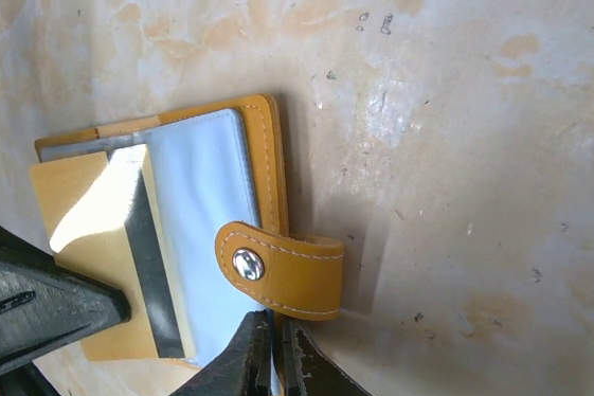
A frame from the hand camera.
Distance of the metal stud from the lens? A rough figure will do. 0.14 meters from the camera.
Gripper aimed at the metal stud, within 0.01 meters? No.
